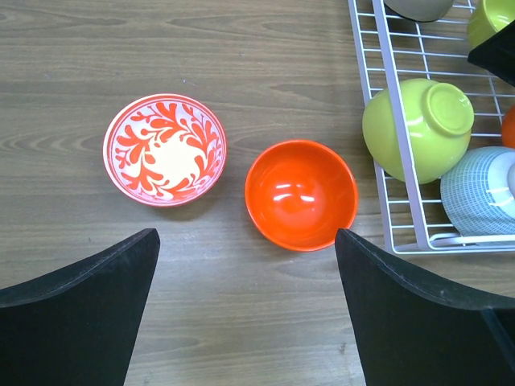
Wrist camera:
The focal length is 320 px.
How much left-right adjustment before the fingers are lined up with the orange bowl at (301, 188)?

Right by 51 mm.

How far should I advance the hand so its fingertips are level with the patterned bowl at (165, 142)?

182 mm.

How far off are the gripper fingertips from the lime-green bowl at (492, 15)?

435 mm.

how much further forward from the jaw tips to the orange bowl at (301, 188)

141 mm.

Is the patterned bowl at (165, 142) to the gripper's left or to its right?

Left.

